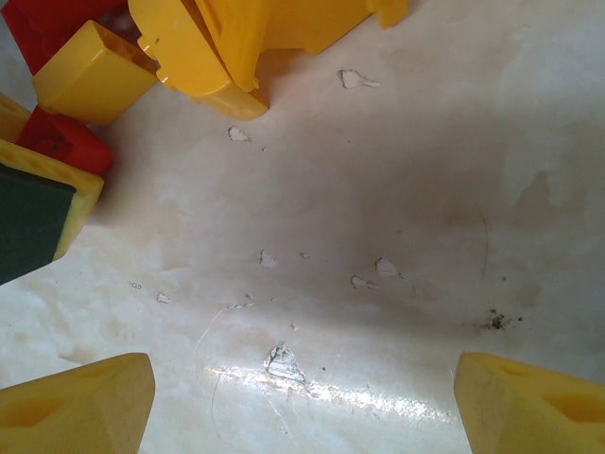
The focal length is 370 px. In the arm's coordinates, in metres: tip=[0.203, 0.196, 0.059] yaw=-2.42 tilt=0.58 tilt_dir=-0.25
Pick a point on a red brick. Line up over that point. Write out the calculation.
Red brick: pixel (61, 142)
Where the gripper would land: (350, 326)
Gap right in the picture ≈ -0.117 m
Gap up in the picture ≈ 0.075 m
Picture right, in the arm's axes = (cos(yaw), sin(yaw)) = (cos(-2.42), sin(-2.42)) = (-0.751, -0.661)
Picture up, in the arm's axes = (-sin(yaw), cos(yaw)) = (0.661, -0.751)
Move = gap right × picture right + gap up × picture up = -0.117 × (-0.751, -0.661) + 0.075 × (0.661, -0.751) = (0.137, 0.021) m
Goal = tip + move = (0.203, 0.196) + (0.137, 0.021) = (0.340, 0.217) m
Length of the move = √(0.137² + 0.021²) = 0.139 m
Lined up to begin with (within 0.02 m)? 0.139 ≥ 0.02, so no
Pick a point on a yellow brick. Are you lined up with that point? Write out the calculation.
Yellow brick: pixel (90, 71)
Where the gripper would land: (350, 326)
Gap right in the picture ≈ -0.096 m
Gap up in the picture ≈ 0.101 m
Picture right, in the arm's axes = (cos(yaw), sin(yaw)) = (cos(-2.42), sin(-2.42)) = (-0.751, -0.661)
Picture up, in the arm's axes = (-sin(yaw), cos(yaw)) = (0.661, -0.751)
Move = gap right × picture right + gap up × picture up = -0.096 × (-0.751, -0.661) + 0.101 × (0.661, -0.751) = (0.139, -0.012) m
Goal = tip + move = (0.203, 0.196) + (0.139, -0.012) = (0.342, 0.184) m
Length of the move = √(0.139² + (-0.012)²) = 0.140 m
Lined up (within 0.02 m)? 0.140 ≥ 0.02, so no
